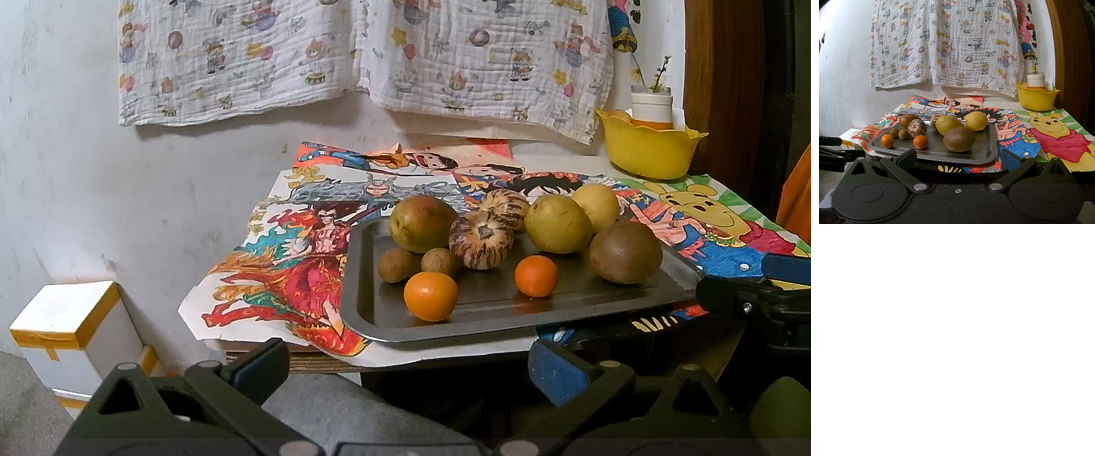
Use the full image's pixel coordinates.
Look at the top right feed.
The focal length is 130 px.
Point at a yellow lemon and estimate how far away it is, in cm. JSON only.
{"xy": [976, 121], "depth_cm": 33.1}
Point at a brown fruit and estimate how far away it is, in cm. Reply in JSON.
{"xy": [959, 139], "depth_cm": 24.0}
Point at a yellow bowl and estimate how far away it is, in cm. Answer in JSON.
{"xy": [1036, 99], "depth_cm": 43.3}
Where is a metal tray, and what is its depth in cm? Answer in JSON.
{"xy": [989, 151], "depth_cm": 24.7}
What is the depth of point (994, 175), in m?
0.184
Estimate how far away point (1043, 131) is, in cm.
31.8
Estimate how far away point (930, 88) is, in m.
0.711
